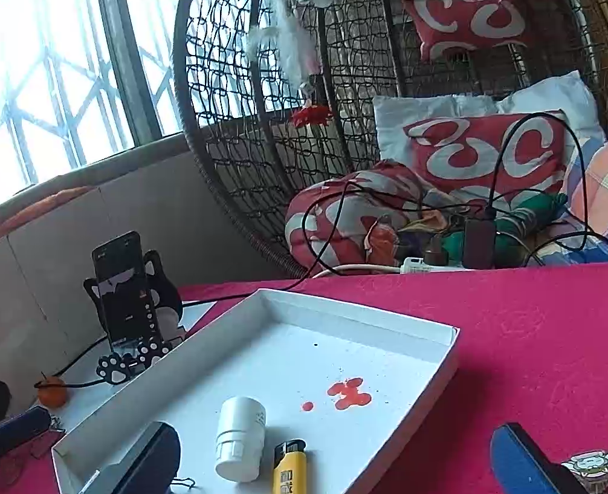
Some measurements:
Measured from the camera, the white tray at (402, 332) is 307 millimeters away.
In this image, the depth of the yellow lighter at (289, 490) is roughly 199 millimeters.
The camera sees the white pill bottle at (240, 439) at a depth of 230 millimeters.
The surface at (567, 111) lies at roughly 666 millimeters from the camera.
The cartoon badge at (588, 468) and the cat-paw stand at (166, 293) differ in depth, and the closer of them is the cartoon badge.
